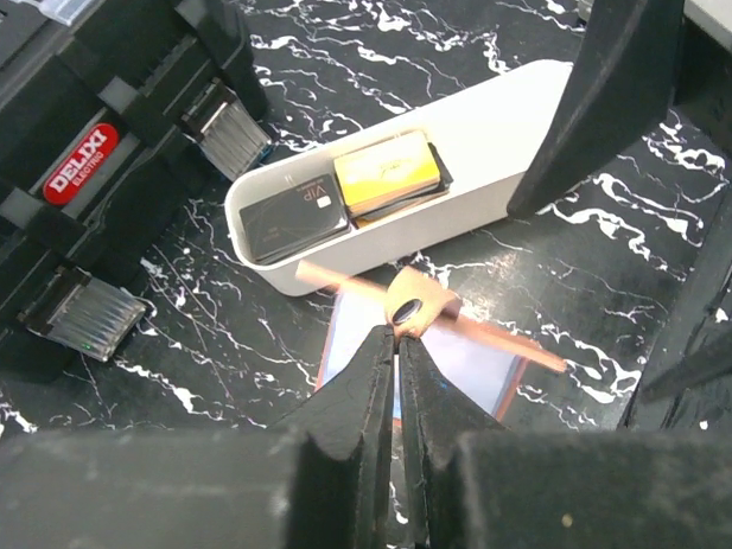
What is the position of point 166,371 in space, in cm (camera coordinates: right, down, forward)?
(-19.1, 9.4, 50.8)

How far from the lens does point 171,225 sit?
574mm

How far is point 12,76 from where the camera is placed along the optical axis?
1.297 ft

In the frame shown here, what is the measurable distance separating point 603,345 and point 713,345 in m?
0.31

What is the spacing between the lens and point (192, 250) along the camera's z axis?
1.823 feet

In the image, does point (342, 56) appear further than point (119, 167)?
Yes

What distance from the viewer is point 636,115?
182 millimetres

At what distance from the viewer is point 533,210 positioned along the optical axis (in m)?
0.21

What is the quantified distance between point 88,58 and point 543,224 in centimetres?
41.1

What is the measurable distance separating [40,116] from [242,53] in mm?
188

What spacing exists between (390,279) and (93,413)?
314 millimetres

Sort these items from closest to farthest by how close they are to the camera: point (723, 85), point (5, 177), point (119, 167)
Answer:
1. point (723, 85)
2. point (5, 177)
3. point (119, 167)

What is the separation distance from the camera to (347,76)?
603mm

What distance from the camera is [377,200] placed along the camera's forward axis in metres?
0.46

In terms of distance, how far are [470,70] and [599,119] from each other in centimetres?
43.4

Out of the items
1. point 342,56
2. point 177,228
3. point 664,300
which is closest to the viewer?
point 664,300

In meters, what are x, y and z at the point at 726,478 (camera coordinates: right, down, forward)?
(0.022, 0.013, 0.029)

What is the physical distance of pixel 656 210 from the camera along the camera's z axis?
0.46 meters

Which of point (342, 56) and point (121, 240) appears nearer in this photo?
point (121, 240)

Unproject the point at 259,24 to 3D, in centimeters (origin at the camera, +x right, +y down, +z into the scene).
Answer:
(-13.5, -32.0, 66.6)

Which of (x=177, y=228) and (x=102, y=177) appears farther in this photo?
(x=177, y=228)

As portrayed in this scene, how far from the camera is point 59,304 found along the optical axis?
1.514ft

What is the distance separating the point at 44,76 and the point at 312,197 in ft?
0.71
